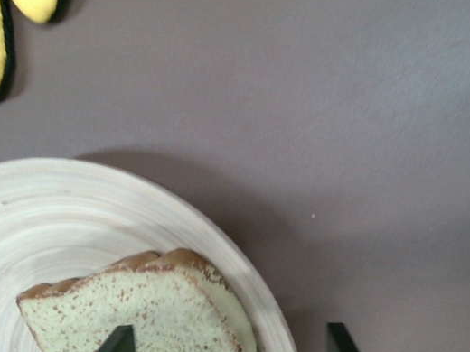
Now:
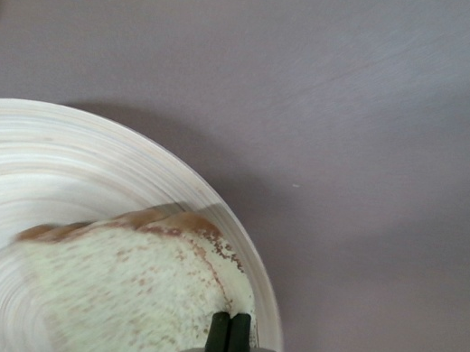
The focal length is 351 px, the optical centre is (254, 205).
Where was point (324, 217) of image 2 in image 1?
[347, 247]
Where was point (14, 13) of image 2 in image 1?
[40, 79]
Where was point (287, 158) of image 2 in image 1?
[301, 188]
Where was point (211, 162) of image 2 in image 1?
[224, 198]
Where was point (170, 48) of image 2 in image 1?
[176, 90]
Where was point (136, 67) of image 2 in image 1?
[147, 112]
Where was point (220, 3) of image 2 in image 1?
[219, 40]
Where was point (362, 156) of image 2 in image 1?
[383, 179]
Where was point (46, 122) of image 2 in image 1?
[62, 176]
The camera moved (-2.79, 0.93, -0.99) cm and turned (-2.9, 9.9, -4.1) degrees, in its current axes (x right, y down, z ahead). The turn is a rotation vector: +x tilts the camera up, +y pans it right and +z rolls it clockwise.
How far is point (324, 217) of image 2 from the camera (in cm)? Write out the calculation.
In image 1: (347, 247)
Lens distortion: small
Without the rotation = (347, 247) rotated by (2.9, -9.9, 4.1) degrees = (282, 232)
Disparity in x = 282 - 324 = -42 px
Pixels from centre = 282 - 254 = 28 px
Depth = (focal length × move right - pixels from centre × move ahead) / disparity = (351 × (-2.79) - 28 × (-0.99)) / (-42) = (-979.29 - (-27.72)) / (-42) = -951.57 / (-42) = 22.7 cm
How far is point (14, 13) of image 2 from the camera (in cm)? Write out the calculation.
In image 1: (40, 79)
Lens distortion: small
Without the rotation = (40, 79) rotated by (2.9, -9.9, 4.1) degrees = (-48, 20)
Disparity in x = -48 - 14 = -62 px
Pixels from centre = -48 - 254 = -302 px
Depth = (focal length × move right - pixels from centre × move ahead) / disparity = (351 × (-2.79) - (-302) × (-0.99)) / (-62) = (-979.29 - 298.98) / (-62) = -1278.27 / (-62) = 20.6 cm
